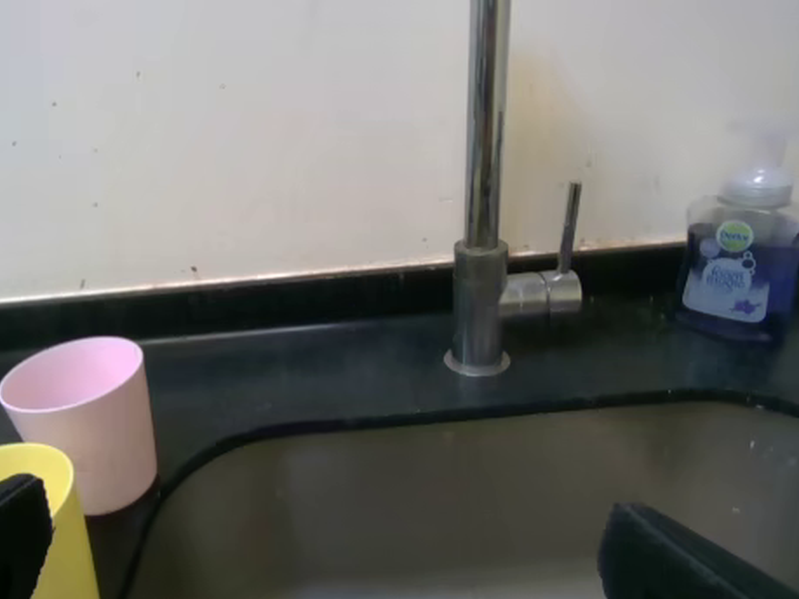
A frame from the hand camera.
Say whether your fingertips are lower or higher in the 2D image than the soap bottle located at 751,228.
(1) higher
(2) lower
(2) lower
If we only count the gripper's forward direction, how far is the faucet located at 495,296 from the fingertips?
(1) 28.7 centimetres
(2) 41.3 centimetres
(1) 28.7 centimetres
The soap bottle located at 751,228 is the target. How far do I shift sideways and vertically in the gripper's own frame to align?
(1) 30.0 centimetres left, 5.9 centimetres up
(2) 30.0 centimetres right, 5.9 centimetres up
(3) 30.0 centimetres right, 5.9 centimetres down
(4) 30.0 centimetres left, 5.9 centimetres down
(3) 30.0 centimetres right, 5.9 centimetres down
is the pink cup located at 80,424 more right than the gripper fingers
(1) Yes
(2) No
(2) No
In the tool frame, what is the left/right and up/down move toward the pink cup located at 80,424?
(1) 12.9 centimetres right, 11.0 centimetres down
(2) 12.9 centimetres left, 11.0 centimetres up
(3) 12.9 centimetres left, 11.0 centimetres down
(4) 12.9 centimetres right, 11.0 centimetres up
(3) 12.9 centimetres left, 11.0 centimetres down
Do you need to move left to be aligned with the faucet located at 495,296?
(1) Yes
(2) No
(2) No
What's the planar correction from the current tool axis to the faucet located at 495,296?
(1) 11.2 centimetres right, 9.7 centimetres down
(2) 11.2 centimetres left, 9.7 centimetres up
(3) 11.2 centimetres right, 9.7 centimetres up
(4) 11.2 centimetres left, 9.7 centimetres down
(1) 11.2 centimetres right, 9.7 centimetres down
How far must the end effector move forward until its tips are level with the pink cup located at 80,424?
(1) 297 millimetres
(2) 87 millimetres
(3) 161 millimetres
(3) 161 millimetres
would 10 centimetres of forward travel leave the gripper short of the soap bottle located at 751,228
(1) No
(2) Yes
(2) Yes
